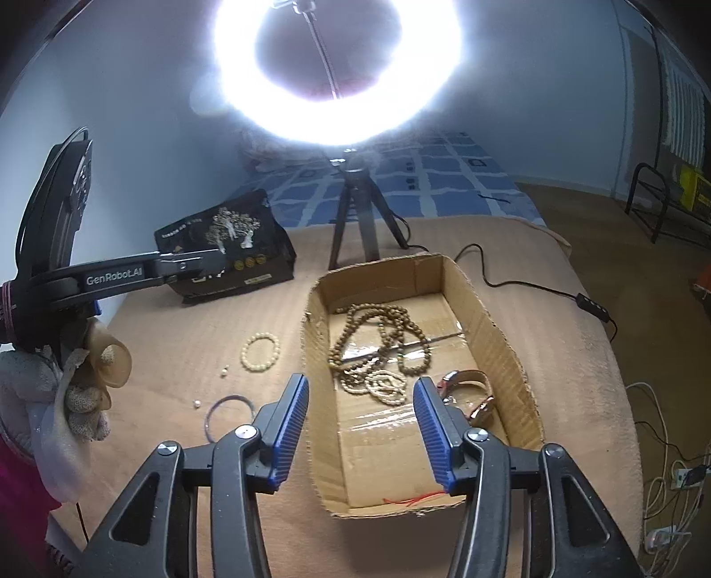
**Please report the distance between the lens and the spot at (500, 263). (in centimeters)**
38

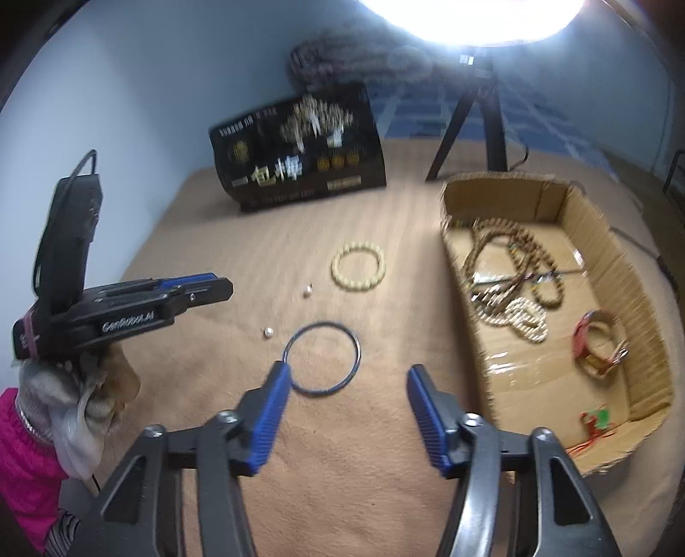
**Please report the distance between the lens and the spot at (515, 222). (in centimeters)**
25

